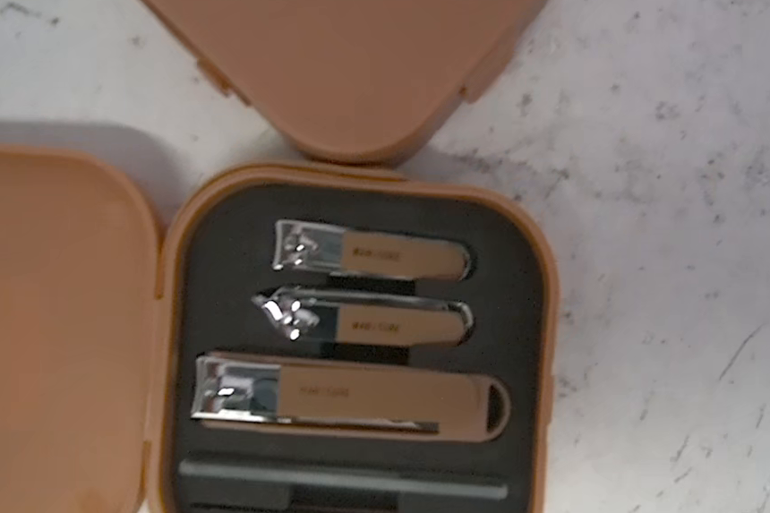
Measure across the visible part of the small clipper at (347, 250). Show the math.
Real size ≈ 5.4 cm
Edges: (275, 244), (471, 262)
Apparent size = √((471 − 275)² + (262 − 244)²) = 197 px
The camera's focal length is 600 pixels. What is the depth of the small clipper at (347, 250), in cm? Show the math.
Depth = focal length × real size ÷ apparent size = 600 × 5.4 ÷ 197 = 16.4 cm
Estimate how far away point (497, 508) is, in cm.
17.0
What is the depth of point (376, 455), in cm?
17.0
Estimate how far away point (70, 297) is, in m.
0.171
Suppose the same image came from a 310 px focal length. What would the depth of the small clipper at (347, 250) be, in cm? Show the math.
Depth = focal length × real size ÷ apparent size = 310 × 5.4 ÷ 197 = 8.5 cm
